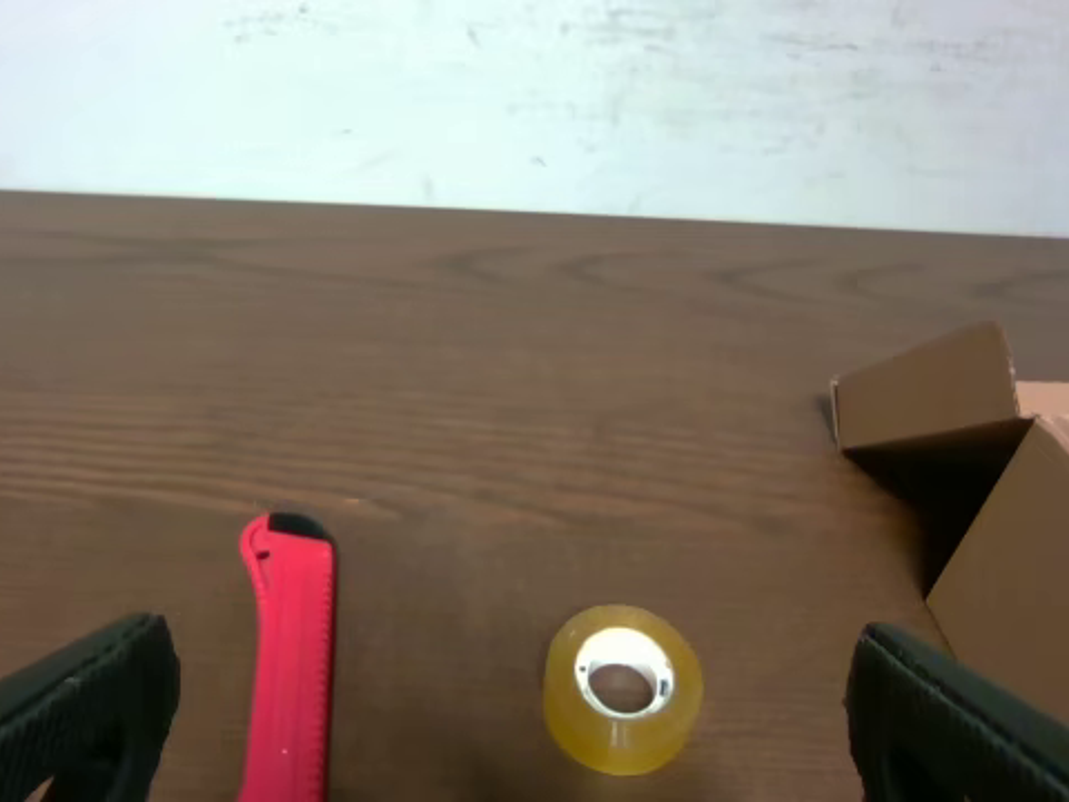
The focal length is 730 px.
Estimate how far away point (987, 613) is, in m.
0.259
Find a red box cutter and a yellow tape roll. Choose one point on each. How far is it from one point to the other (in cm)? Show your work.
Red box cutter: pixel (286, 544), depth ≈ 29.0 cm
Yellow tape roll: pixel (622, 742), depth ≈ 23.4 cm
Gap across the image ≈ 13.7 cm
Depth gap = 29.0 − 23.4 = 5.6 cm
Distance = √(gap across the image² + depth gap²) = √(13.7² + 5.6²) = 14.8 cm
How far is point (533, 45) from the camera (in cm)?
51.2
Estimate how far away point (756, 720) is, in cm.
25.7
